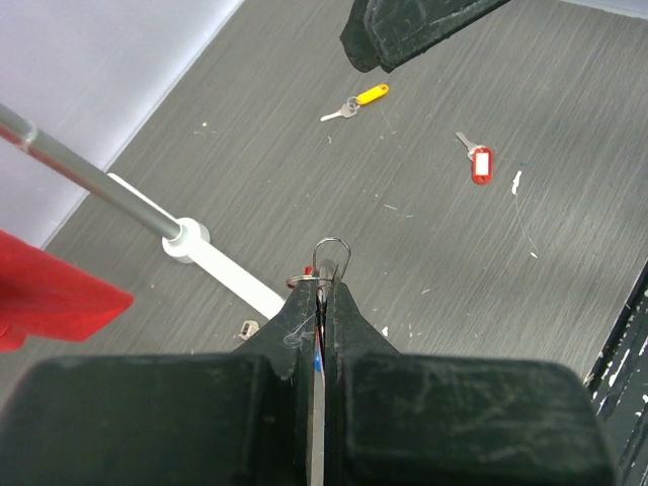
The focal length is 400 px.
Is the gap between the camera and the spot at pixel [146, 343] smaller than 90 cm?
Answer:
yes
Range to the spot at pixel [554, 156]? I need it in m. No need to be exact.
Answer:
0.47 m
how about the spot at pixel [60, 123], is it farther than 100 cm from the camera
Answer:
no
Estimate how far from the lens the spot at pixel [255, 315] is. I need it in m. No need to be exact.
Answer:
0.49 m
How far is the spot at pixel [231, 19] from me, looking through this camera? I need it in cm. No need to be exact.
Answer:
68 cm
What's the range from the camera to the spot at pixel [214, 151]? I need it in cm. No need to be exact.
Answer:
59 cm
